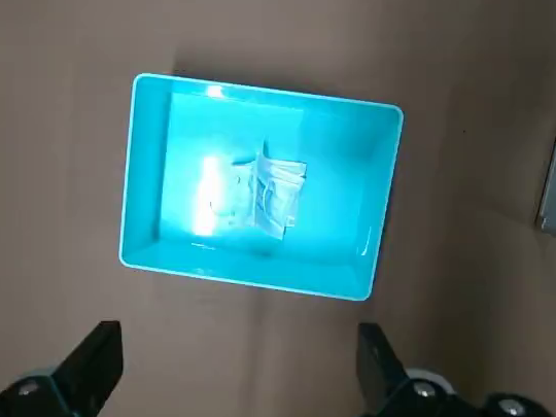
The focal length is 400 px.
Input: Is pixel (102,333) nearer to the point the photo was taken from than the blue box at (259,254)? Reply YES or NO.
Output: YES
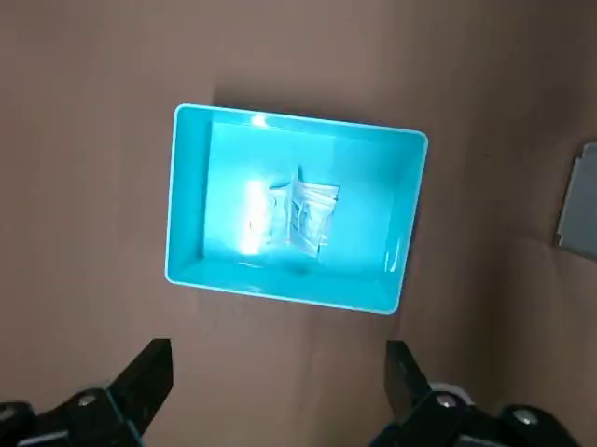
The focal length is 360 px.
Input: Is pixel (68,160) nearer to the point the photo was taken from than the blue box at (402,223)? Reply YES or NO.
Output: NO
